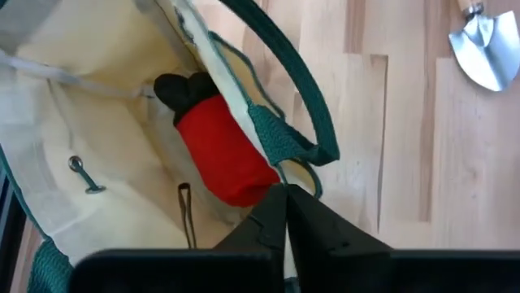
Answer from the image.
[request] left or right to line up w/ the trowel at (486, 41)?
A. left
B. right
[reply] B
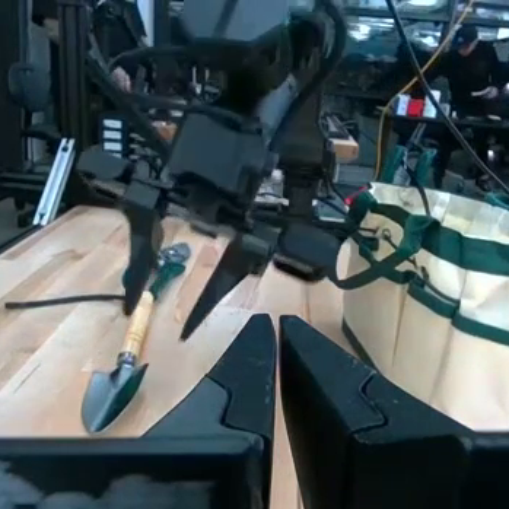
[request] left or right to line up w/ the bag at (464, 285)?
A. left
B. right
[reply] B
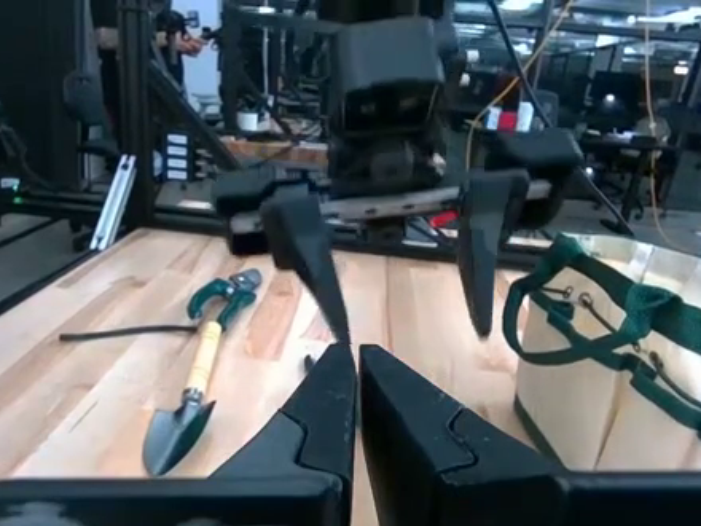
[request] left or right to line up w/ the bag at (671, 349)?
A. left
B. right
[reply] B
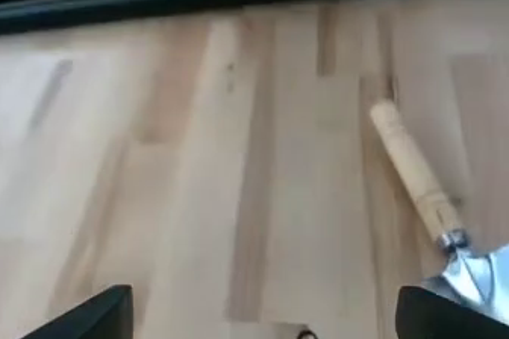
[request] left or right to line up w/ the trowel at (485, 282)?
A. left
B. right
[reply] B
